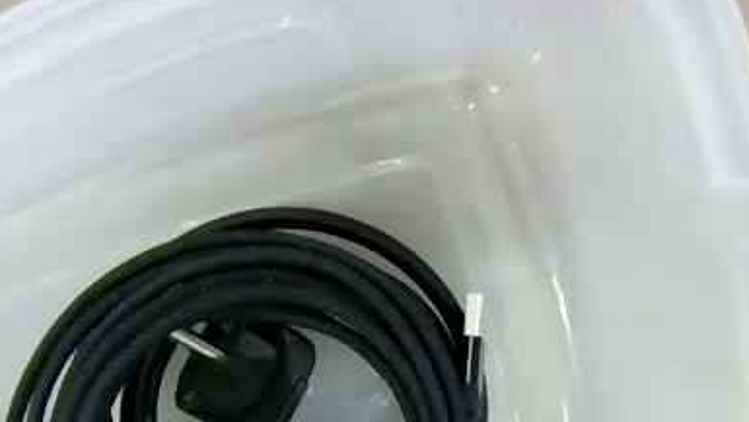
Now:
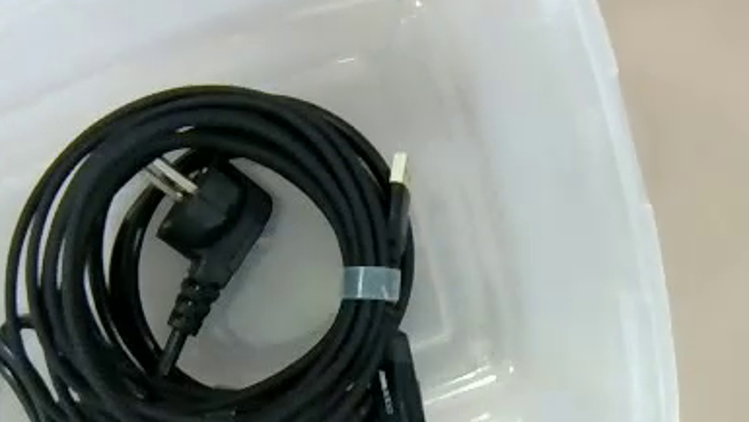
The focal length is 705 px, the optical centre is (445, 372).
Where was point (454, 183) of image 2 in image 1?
[529, 308]
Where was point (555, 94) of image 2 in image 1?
[701, 290]
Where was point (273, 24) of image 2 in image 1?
[300, 113]
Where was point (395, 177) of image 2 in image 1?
[471, 328]
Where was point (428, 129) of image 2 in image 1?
[499, 242]
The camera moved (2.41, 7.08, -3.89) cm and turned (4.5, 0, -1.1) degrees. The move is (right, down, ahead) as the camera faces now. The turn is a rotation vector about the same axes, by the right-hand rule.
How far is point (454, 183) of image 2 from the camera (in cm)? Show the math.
In image 1: (529, 308)
Lens distortion: small
Without the rotation = (529, 308) rotated by (-4.5, 0, 1.1) degrees = (529, 365)
Parallax in y = 365 - 183 = 182 px
Pixels from centre = 365 - 372 = -7 px
Depth = (focal length × move down - pixels from centre × move ahead) / parallax = (705 × 7.08 - (-7) × (-3.89)) / 182 = (4991.4 - 27.23) / 182 = 4964.17 / 182 = 27.3 cm
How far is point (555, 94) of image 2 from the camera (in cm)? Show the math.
In image 1: (701, 290)
Lens distortion: too large to triangulate
Depth ≈ 18.1 cm
